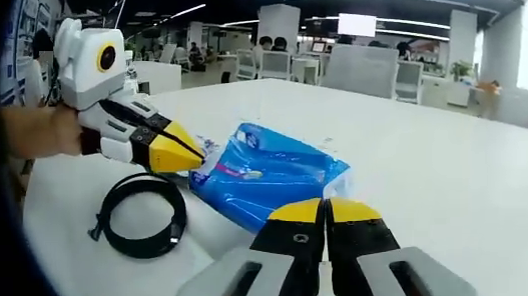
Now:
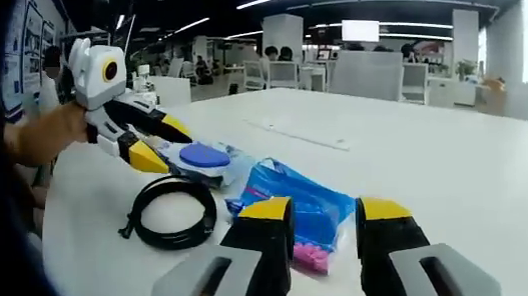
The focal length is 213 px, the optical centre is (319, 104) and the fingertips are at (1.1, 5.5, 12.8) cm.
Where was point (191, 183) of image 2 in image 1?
[165, 182]
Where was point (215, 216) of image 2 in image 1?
[185, 222]
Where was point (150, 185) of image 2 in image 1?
[121, 182]
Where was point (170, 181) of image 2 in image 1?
[143, 179]
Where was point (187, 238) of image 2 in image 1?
[154, 246]
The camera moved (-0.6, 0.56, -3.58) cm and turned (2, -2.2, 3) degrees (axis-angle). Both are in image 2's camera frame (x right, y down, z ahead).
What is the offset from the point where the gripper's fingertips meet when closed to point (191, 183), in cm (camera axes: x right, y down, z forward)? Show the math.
In image 1: (165, 182)
Lens distortion: too large to triangulate
Depth by eye: about 24.7 cm
Right of the camera: about -18.0 cm
Down from the camera: about 11.2 cm
From the fingertips = (right, down, depth) - fingertips = (-18.0, 11.2, 24.7) - (1.1, 5.5, 12.8) = (-19.1, 5.7, 11.9) cm
If I closed now, would that point be between the fingertips? no
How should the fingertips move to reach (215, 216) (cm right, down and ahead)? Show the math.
In image 1: (185, 222)
Lens distortion: too large to triangulate
Depth by eye: about 19.7 cm
Right of the camera: about -11.8 cm
Down from the camera: about 12.8 cm
From the fingertips = (right, down, depth) - fingertips = (-11.8, 12.8, 19.7) - (1.1, 5.5, 12.8) = (-12.9, 7.3, 6.9) cm
If I closed now, would that point be between the fingertips? no
